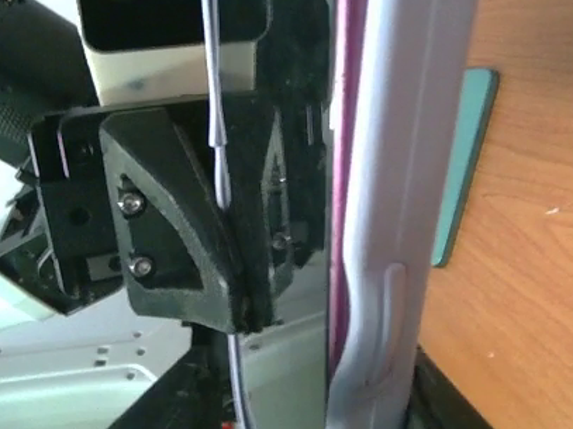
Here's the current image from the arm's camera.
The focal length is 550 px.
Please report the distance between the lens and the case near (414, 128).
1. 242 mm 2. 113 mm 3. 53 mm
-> 3.
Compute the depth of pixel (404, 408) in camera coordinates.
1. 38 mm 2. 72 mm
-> 2.
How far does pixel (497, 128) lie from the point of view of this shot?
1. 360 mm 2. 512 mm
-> 1.
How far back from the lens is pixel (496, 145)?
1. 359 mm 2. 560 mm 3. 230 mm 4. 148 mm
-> 1.
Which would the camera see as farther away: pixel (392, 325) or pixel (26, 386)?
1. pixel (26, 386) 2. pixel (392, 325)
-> 1.
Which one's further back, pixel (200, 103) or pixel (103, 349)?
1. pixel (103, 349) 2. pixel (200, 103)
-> 1.
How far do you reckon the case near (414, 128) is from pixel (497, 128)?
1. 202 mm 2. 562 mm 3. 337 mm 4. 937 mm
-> 3.
